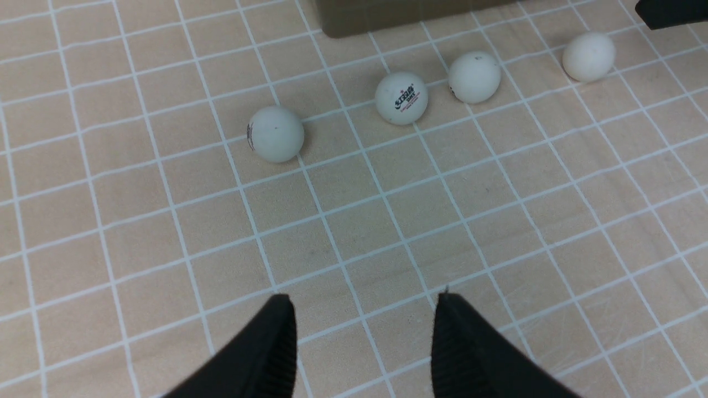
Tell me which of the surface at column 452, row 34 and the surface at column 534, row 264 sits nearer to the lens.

the surface at column 534, row 264

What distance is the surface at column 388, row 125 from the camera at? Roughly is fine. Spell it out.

thirty-nine centimetres

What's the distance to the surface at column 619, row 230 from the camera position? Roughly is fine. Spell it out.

thirty-seven centimetres

